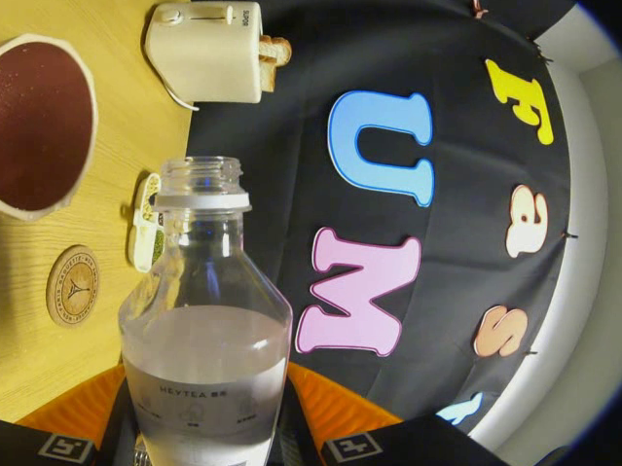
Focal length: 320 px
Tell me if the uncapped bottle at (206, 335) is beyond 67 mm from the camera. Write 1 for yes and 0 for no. 1
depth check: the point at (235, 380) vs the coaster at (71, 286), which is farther The coaster at (71, 286).
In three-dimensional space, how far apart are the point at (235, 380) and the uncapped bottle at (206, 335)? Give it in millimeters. About 19 mm.
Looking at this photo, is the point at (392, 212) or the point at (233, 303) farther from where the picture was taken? It's the point at (392, 212).
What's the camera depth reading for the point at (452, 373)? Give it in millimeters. It's roughly 855 mm from the lens.
